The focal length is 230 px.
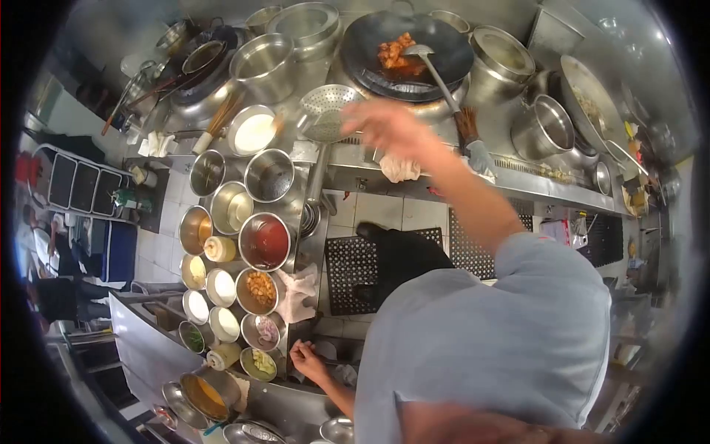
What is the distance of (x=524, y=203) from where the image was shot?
57.73 inches

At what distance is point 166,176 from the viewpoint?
54.27 inches

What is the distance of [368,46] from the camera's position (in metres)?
0.657

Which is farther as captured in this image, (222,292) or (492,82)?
(492,82)

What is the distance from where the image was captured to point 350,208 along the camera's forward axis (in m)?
1.394

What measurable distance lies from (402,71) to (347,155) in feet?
1.172

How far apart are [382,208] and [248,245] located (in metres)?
0.933

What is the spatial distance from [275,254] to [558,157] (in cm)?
123.4

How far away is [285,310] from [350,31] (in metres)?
0.956

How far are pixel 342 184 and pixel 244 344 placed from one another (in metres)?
1.003

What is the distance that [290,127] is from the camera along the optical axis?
0.732 m

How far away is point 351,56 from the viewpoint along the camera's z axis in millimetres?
673

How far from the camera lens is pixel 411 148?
33.6 centimetres

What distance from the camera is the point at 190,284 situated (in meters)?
0.546

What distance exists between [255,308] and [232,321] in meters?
0.092

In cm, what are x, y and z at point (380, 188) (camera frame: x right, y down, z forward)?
(10.4, -7.1, 132.0)

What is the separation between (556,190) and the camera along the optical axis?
660 millimetres

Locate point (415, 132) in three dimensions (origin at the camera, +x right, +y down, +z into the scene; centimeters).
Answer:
(7.7, -10.0, 31.8)

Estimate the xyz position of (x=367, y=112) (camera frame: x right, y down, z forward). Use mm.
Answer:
(7, -131, 323)
